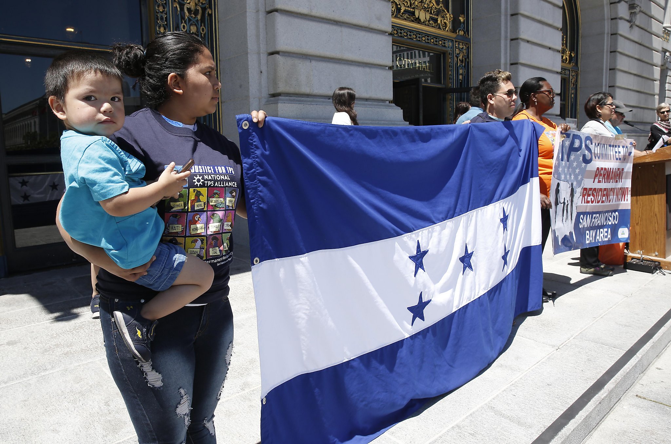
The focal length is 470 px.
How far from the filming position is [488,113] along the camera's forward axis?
4277 mm

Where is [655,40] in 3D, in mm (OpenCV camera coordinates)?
(12992, -7358, 19016)

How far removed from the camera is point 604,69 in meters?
16.1

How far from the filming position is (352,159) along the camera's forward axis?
2.41 meters

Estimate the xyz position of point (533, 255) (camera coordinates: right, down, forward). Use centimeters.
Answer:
(179, 30, 424)

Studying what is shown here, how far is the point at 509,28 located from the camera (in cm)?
1159

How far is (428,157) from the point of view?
290 cm

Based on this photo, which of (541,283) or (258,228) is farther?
(541,283)

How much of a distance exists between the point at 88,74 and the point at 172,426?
1.14 m

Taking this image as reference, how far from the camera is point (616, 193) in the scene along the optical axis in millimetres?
5672

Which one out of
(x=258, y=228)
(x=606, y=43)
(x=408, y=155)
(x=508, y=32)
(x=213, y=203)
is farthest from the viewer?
(x=606, y=43)

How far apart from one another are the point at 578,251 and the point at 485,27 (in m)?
7.01

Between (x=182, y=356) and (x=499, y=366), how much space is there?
2506 millimetres

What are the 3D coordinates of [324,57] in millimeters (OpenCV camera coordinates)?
(-162, -2512, 7137)

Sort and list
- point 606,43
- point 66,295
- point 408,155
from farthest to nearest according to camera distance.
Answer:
point 606,43, point 66,295, point 408,155

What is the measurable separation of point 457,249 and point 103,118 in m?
2.37

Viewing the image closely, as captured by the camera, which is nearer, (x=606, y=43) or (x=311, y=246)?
(x=311, y=246)

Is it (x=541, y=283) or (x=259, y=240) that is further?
(x=541, y=283)

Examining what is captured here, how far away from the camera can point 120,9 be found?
6.30 m

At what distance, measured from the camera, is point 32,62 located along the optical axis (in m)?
5.80

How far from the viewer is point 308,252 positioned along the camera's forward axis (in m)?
2.18

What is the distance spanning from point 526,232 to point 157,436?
3.54 m

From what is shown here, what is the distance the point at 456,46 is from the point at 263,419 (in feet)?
37.8
